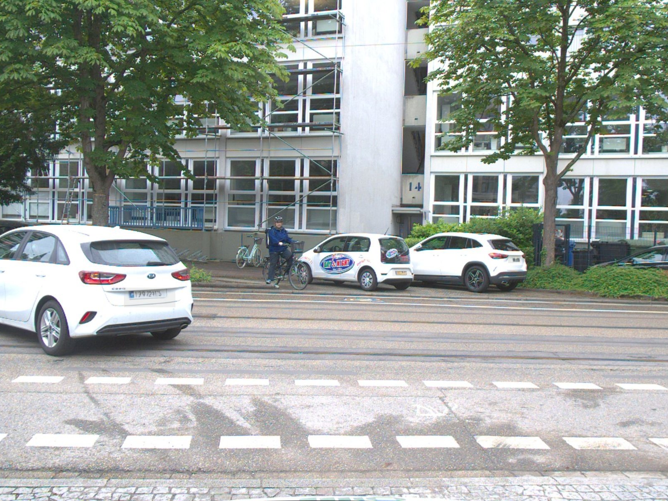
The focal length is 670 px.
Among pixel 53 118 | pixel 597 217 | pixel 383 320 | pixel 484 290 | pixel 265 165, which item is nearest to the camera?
pixel 383 320

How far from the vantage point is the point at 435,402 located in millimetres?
6475

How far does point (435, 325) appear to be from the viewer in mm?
11281

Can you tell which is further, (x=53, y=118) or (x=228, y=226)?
(x=228, y=226)

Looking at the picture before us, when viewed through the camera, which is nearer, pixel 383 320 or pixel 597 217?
pixel 383 320

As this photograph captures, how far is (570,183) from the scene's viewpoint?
36667 millimetres

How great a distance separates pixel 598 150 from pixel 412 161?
980cm

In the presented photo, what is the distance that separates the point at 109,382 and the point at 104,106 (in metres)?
14.4

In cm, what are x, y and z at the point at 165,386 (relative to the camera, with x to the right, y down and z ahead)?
(-170, 131, 677)

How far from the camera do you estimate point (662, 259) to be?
799 inches

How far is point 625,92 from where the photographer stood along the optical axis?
18029 mm

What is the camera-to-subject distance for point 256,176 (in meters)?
28.1

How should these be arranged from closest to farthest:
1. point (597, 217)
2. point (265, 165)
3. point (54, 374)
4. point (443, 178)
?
point (54, 374)
point (265, 165)
point (597, 217)
point (443, 178)

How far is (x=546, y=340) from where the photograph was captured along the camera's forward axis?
10.1 m

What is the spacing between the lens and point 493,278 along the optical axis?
1844 centimetres

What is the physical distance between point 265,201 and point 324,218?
266 cm

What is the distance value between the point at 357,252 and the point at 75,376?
11.8 metres

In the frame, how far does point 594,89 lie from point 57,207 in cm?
2452

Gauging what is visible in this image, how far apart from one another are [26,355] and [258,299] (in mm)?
7361

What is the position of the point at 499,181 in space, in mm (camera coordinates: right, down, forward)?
(7643, -3043, 31416)

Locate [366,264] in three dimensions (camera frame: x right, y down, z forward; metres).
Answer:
(0.86, 0.35, 18.04)

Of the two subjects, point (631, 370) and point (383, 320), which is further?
point (383, 320)

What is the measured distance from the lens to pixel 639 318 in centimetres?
1327
